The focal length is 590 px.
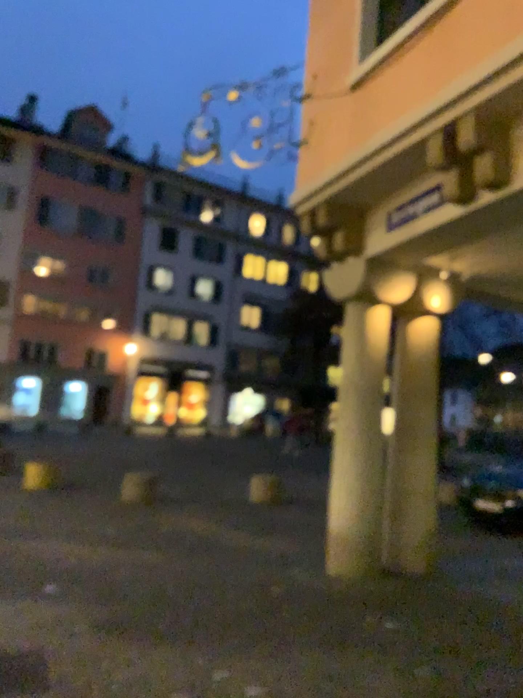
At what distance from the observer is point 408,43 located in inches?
181

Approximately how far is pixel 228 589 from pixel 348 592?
104 centimetres

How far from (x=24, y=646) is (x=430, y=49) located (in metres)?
4.72

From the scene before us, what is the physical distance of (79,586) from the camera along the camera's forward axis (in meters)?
4.39

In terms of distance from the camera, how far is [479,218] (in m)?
4.40

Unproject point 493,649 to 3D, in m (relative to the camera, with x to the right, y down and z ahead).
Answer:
(1.51, 2.00, 3.87)

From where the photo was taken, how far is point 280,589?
185 inches

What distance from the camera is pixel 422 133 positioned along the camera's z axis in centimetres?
421

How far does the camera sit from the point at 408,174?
4777 millimetres

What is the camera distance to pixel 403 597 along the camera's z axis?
16.2ft

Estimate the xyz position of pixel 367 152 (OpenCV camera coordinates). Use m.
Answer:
(0.89, -1.56, 4.92)

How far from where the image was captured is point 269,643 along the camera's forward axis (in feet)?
11.6

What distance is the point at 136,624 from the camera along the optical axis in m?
3.70

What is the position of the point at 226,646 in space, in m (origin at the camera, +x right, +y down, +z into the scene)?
(-0.20, 1.76, 3.44)
